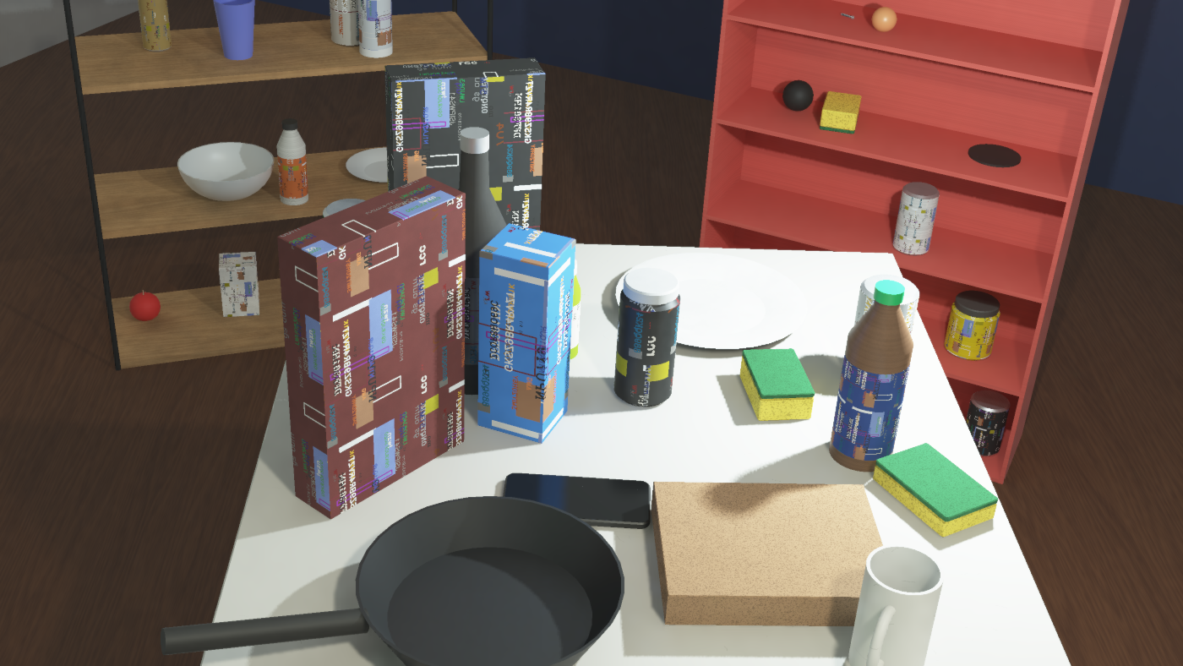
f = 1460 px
In this image, the depth of the box at (525, 331) is roughly 4.9 feet.
In this image, the depth of the sponge at (776, 384) is roughly 5.3 feet.
In this image, the depth of the bottle at (872, 382) is roughly 4.9 feet.
